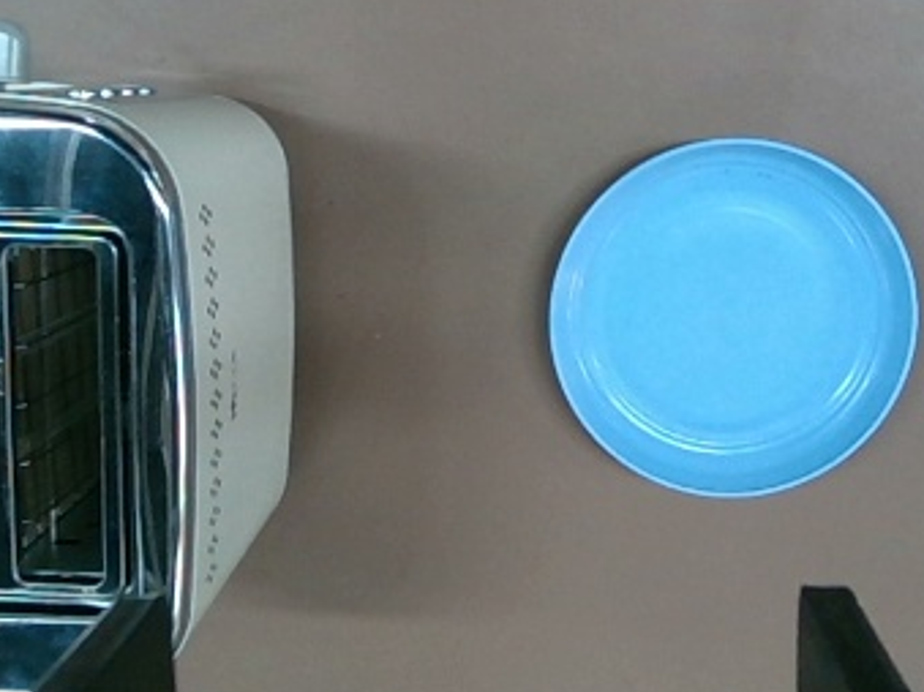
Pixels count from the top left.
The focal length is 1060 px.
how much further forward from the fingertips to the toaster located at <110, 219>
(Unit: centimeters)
24.0 cm in the pointing direction.
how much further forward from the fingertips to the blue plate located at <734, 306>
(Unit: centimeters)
42.2 cm in the pointing direction.
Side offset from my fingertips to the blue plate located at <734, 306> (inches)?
From here, 4.2 in right.
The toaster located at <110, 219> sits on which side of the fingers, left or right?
I'm going with left.
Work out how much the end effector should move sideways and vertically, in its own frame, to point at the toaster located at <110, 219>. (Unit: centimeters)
Move 16.1 cm left and 4.0 cm up.
